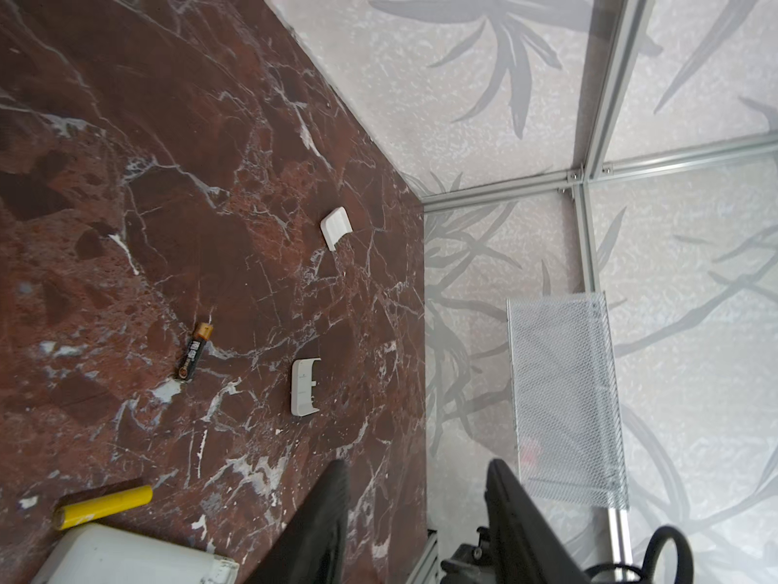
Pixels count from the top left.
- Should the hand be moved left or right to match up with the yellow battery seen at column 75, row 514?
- Going by the photo, left.
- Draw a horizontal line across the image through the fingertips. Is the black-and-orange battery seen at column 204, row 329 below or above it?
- In the image, the black-and-orange battery seen at column 204, row 329 is above the fingertips.
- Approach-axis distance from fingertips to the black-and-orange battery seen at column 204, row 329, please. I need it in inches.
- 6.1 in ahead.
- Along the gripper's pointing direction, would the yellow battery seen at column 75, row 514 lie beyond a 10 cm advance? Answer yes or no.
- no
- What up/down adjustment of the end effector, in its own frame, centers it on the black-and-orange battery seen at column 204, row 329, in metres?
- Move 0.051 m down.
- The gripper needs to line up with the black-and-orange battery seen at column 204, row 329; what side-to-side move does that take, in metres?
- Just about 0.164 m to the left.
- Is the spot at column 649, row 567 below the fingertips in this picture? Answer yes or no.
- Yes.
